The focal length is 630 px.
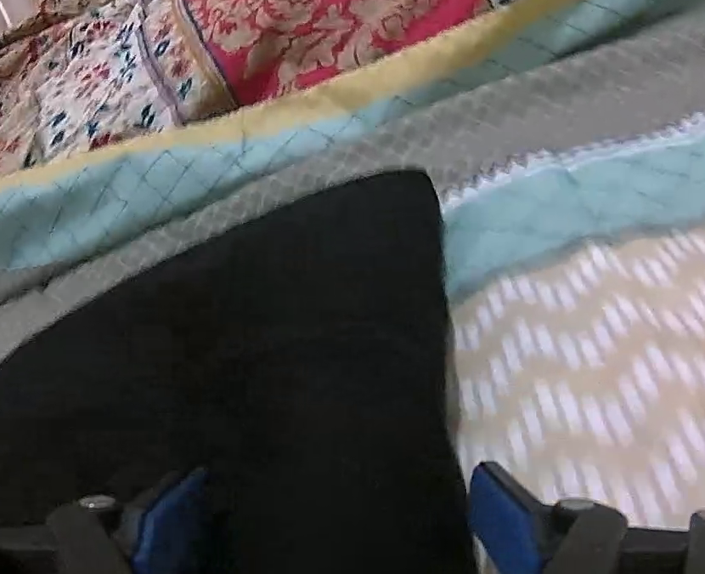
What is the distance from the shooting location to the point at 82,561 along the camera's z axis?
2.82 inches

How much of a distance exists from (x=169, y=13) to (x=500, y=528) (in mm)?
578

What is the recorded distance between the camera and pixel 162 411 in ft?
0.569

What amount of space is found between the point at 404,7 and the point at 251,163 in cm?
20.0

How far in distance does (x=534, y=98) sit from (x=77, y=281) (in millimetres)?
369

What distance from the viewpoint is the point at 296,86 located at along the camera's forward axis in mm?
532

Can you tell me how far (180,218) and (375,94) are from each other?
0.592 feet

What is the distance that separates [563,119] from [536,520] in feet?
1.048

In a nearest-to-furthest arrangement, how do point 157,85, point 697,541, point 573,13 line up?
point 697,541 → point 573,13 → point 157,85

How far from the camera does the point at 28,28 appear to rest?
0.789 metres

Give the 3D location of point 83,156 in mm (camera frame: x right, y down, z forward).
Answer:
(-234, -117, 516)

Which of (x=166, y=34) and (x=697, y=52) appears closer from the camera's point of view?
(x=697, y=52)

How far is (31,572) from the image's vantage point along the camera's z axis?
78mm

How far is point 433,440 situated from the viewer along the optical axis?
15.2 centimetres

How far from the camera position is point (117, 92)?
54.2 centimetres

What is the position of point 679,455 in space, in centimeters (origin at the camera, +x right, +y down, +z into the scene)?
(10.0, 4.9, 17.0)

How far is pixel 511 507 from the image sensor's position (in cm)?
10.8

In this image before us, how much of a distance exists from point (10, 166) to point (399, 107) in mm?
384

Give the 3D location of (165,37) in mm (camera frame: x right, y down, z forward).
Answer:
(-171, -233, 542)

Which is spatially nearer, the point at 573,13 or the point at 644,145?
the point at 644,145

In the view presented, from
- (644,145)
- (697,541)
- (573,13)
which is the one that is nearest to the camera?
(697,541)

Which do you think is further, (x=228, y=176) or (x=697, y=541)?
(x=228, y=176)

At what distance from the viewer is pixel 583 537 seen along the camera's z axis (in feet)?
0.265
